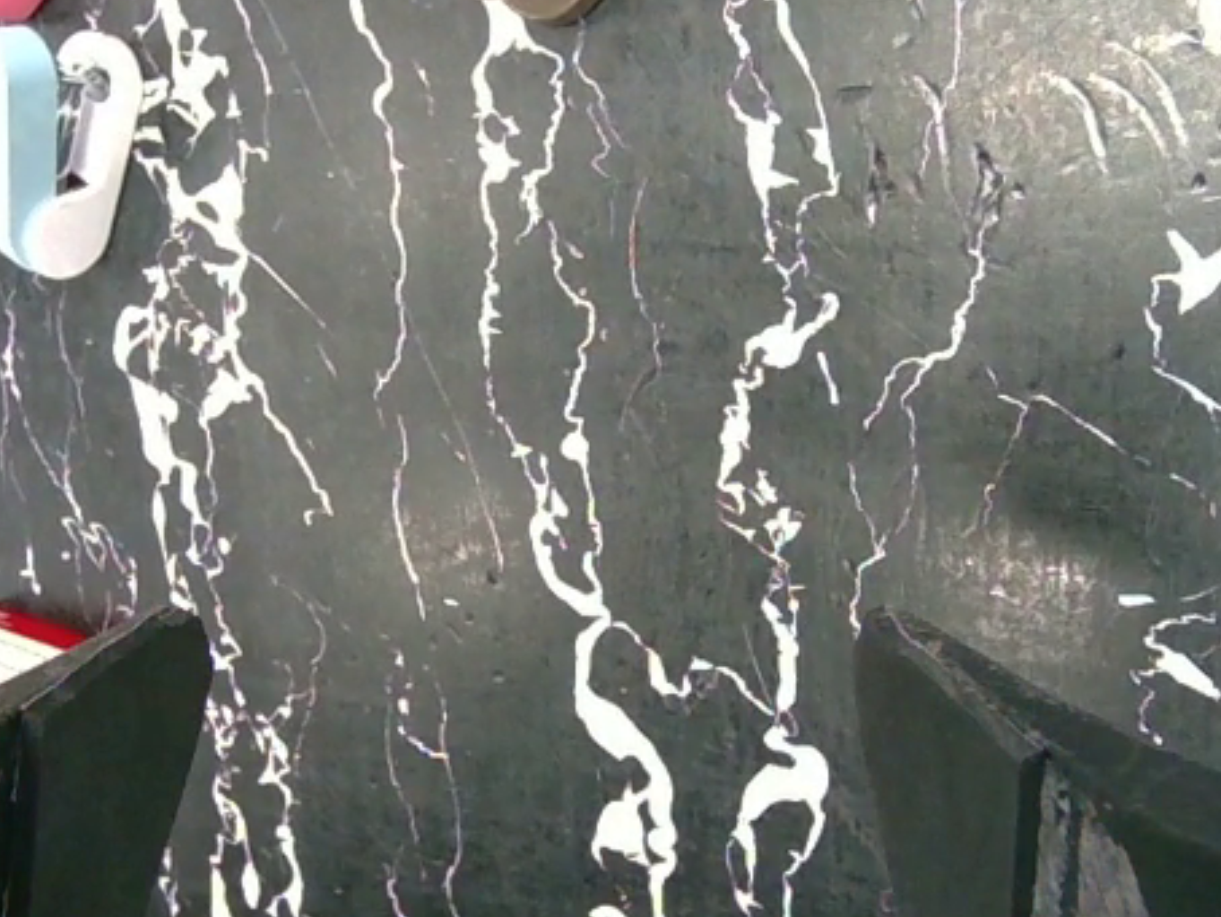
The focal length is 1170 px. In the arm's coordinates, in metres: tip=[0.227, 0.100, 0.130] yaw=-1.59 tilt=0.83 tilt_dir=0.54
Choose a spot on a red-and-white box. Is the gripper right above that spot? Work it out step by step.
Red-and-white box: pixel (12, 638)
Going straight down, the gripper lands at: (818, 482)
Gap right in the image ≈ -0.260 m
Gap up in the image ≈ -0.070 m
Image right, in the arm's axes = (cos(yaw), sin(yaw)) = (cos(-1.59), sin(-1.59)) = (-0.019, -1.000)
Image up, in the arm's axes = (-sin(yaw), cos(yaw)) = (1.000, -0.019)
Move = gap right × image right + gap up × image up = -0.260 × (-0.019, -1.000) + (-0.070) × (1.000, -0.019) = (-0.065, 0.261) m
Target = tip + move = (0.227, 0.100) + (-0.065, 0.261) = (0.162, 0.361) m
Length of the move = √((-0.065)² + 0.261²) = 0.269 m
Lined up (within 0.02 m)? 0.269 ≥ 0.02, so no
